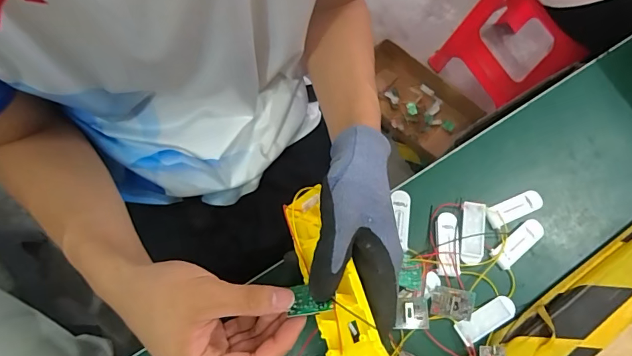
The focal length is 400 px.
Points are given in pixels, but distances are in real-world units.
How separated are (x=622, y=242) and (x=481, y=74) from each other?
834mm

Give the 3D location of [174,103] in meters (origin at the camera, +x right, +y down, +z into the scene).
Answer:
(-0.152, -0.080, 0.434)

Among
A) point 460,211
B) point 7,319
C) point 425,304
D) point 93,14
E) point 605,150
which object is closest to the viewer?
point 93,14

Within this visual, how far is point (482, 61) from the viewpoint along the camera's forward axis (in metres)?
1.10

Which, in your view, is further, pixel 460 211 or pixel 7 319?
pixel 7 319

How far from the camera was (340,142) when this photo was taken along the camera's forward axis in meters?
0.34

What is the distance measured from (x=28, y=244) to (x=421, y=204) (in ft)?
3.35

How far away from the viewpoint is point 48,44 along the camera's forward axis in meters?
0.28

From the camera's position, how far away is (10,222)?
107.5cm

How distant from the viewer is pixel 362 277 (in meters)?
0.29

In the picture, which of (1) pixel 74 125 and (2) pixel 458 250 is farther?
(1) pixel 74 125

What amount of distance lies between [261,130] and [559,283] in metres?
0.34

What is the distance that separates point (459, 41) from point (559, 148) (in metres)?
0.85

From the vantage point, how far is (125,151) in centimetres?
43.0

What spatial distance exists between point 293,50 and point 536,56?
3.873 feet

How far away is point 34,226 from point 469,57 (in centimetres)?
129.6

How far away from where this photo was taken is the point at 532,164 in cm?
41.7

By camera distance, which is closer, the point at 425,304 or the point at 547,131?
the point at 425,304

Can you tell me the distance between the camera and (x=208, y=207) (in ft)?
1.59

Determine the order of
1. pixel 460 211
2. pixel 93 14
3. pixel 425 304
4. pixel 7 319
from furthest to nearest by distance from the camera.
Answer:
pixel 7 319 > pixel 460 211 > pixel 425 304 > pixel 93 14

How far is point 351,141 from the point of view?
322mm

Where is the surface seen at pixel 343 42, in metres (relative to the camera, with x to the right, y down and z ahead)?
(0.028, -0.135, 0.404)

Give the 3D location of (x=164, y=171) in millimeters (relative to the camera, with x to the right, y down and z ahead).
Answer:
(-160, -7, 428)
